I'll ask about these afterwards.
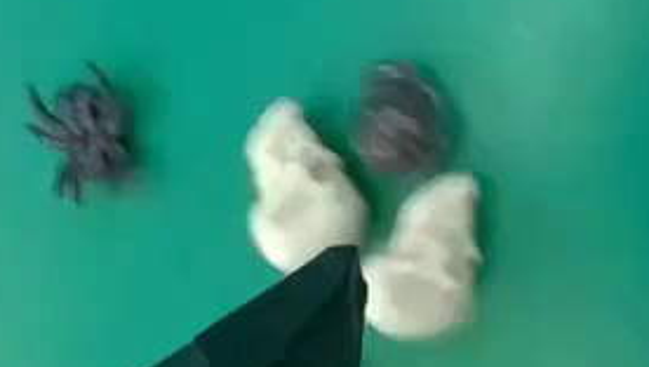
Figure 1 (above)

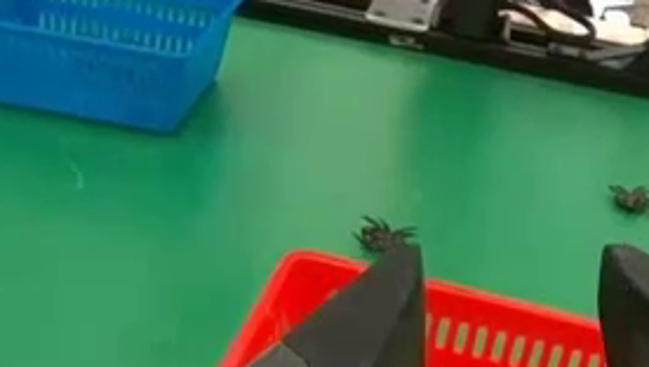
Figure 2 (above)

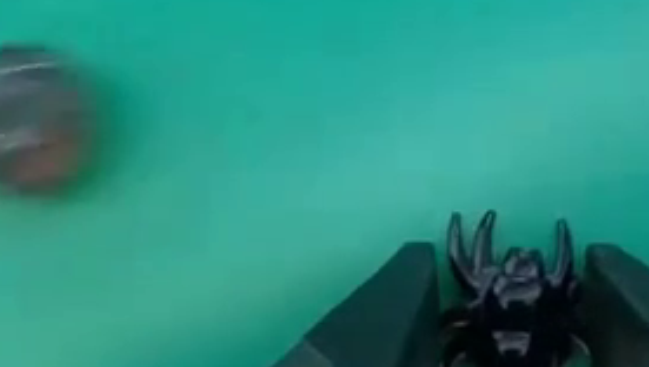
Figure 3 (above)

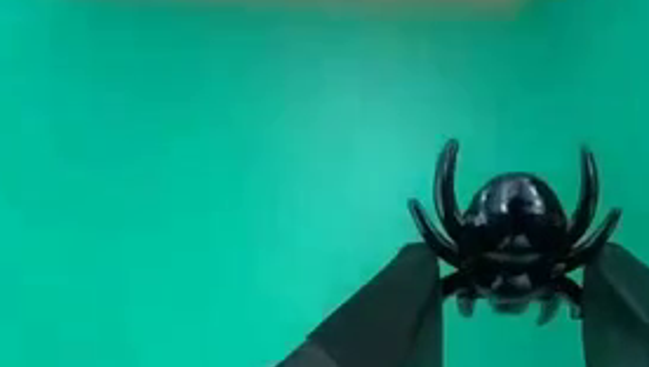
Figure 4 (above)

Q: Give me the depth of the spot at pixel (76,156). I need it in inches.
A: 7.3 in
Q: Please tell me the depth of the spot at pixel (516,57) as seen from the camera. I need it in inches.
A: 6.2 in
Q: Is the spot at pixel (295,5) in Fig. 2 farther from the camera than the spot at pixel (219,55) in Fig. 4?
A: Yes
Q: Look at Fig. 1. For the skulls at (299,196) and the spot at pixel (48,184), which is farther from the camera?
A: The spot at pixel (48,184)
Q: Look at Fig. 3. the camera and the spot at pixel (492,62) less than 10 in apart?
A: Yes
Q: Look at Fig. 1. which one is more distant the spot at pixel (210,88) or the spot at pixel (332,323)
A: The spot at pixel (210,88)
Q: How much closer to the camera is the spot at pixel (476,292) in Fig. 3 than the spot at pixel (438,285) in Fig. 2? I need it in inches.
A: 7.1 in
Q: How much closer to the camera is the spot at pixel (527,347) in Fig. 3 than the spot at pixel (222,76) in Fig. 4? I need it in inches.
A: 3.1 in
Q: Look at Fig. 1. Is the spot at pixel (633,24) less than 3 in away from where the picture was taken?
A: No
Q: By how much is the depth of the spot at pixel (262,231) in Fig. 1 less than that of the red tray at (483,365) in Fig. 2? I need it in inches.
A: 5.7 in
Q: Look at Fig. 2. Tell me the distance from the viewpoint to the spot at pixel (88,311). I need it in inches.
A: 13.1 in
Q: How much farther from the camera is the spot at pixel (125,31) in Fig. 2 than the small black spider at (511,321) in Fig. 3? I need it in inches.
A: 16.8 in
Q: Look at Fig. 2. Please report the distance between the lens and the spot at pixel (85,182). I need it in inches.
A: 16.2 in
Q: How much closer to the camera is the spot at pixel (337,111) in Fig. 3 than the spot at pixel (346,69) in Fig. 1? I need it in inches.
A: 1.4 in
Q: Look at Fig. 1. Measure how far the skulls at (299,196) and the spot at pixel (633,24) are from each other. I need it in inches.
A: 2.5 in
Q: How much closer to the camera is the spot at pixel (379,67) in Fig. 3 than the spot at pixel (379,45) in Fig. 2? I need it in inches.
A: 20.2 in
